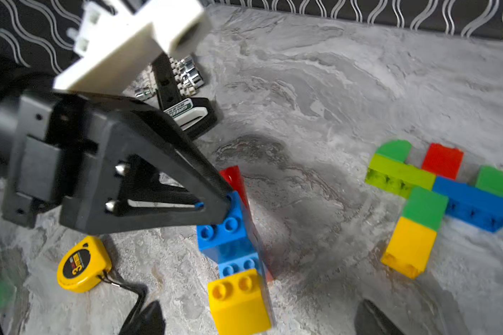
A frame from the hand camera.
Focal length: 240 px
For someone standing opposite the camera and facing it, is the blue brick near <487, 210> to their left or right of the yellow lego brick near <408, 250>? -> left
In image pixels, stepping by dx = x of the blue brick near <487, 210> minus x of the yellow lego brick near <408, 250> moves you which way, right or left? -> right
